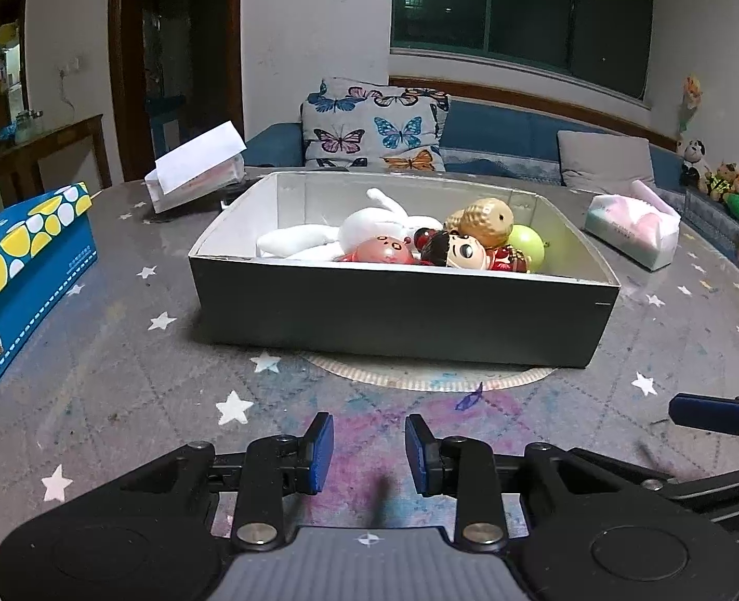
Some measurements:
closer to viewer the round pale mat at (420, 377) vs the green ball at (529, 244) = round pale mat
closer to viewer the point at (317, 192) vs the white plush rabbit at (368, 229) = white plush rabbit at (368, 229)
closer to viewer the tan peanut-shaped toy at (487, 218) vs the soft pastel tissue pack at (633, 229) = tan peanut-shaped toy
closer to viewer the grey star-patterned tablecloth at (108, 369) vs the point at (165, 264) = grey star-patterned tablecloth at (108, 369)
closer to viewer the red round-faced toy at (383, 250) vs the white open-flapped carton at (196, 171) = red round-faced toy
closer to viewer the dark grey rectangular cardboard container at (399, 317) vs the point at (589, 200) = dark grey rectangular cardboard container at (399, 317)
